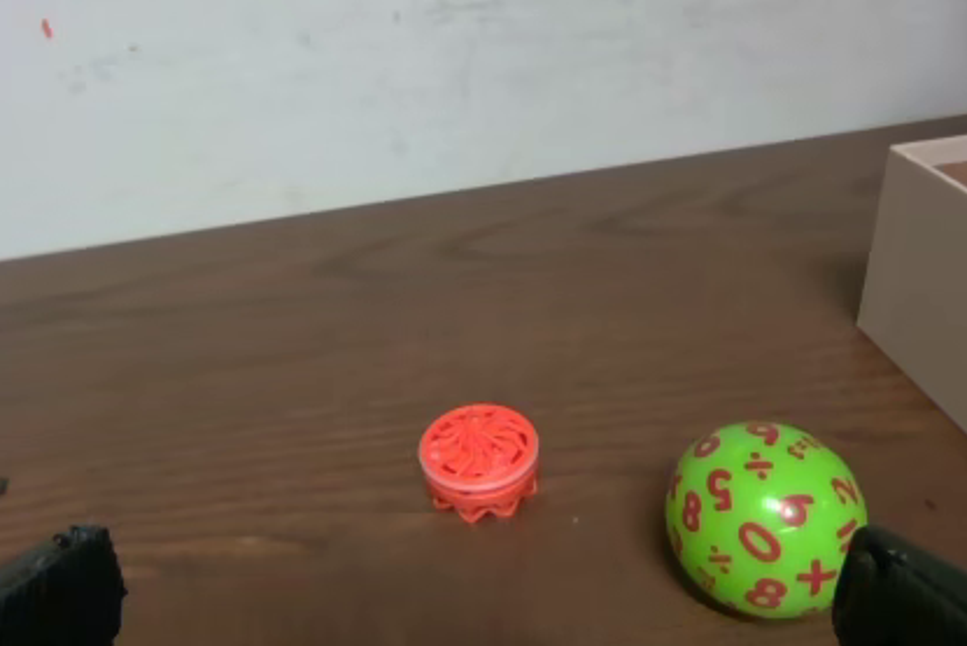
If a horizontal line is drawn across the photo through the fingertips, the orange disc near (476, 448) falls above it.
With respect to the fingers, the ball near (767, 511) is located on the right.
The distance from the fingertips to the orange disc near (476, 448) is 23 centimetres.
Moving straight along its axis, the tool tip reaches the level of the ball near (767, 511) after 11 centimetres.
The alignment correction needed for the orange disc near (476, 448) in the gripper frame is 1 centimetre to the right and 13 centimetres down.
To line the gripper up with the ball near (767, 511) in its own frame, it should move 9 centimetres right and 9 centimetres down.
